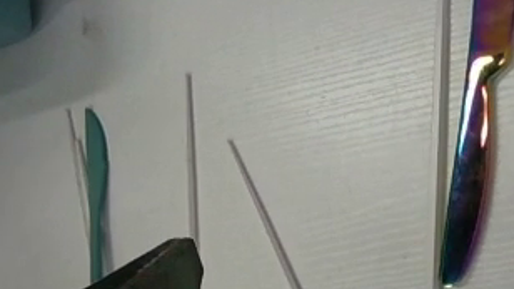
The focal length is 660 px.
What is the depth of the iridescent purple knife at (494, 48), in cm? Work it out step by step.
True span ≈ 1.9 cm
Edges: (469, 46), (512, 51)
Apparent span = √((512 - 469)² + (51 - 46)²) = 43 px
Depth = focal length · true span / apparent span = 660 · 1.9 / 43 = 29.2 cm
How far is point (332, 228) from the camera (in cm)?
33.1
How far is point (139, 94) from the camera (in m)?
0.398
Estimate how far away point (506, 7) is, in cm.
28.8
